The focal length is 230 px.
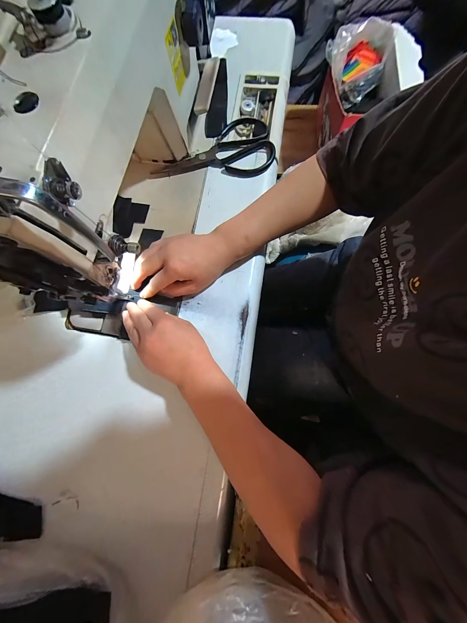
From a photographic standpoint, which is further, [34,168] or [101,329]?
[101,329]

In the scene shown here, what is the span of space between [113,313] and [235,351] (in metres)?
0.210

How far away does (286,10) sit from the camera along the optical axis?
3.482 ft

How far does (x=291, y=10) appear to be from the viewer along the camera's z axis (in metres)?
1.070

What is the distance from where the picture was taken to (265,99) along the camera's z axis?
45.7 cm

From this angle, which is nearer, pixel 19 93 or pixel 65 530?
pixel 19 93

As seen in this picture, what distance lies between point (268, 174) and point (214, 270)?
225 millimetres

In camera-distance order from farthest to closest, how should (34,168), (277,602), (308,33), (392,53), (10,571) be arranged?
(308,33) → (392,53) → (10,571) → (277,602) → (34,168)

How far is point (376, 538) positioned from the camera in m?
0.187

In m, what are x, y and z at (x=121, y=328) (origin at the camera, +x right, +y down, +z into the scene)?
(-0.182, 0.027, 0.374)

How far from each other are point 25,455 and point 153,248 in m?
0.361

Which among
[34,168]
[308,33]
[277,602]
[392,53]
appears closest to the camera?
[34,168]

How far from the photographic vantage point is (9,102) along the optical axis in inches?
7.37

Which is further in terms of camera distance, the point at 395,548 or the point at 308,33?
the point at 308,33

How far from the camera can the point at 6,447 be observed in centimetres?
34.5

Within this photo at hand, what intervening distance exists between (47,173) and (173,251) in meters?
0.159

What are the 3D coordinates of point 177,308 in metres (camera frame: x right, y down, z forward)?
(-0.091, -0.005, 0.371)

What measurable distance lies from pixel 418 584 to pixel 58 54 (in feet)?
1.621

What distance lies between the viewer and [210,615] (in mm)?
252

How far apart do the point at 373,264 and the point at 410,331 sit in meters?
0.097

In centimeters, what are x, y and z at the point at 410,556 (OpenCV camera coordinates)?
(12.8, 17.7, 16.6)

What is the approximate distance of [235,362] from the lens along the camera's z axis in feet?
1.146

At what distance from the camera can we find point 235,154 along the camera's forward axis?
0.419 metres
